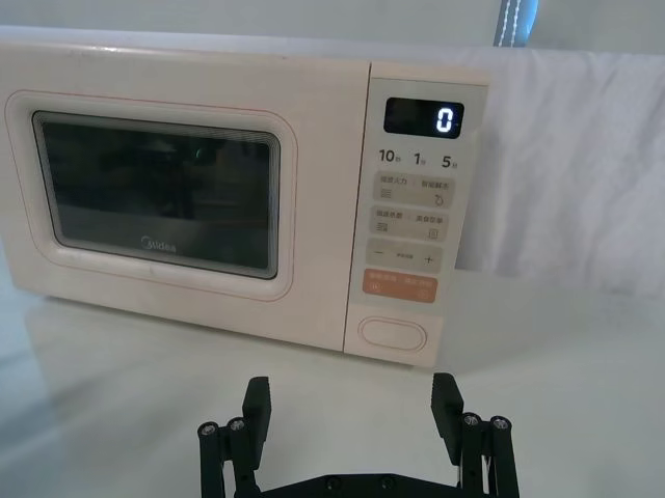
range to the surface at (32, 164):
14 inches
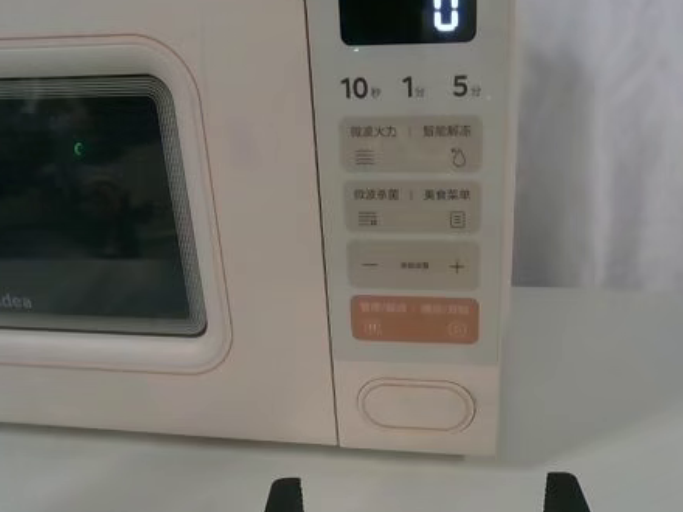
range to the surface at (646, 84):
21 inches
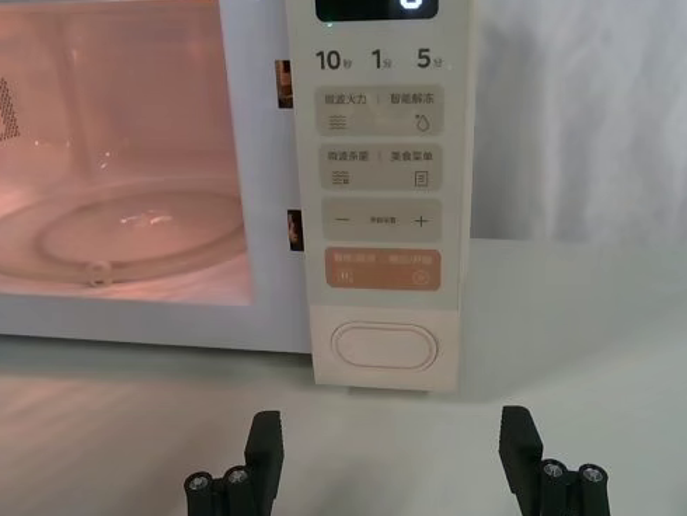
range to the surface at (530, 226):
24 inches
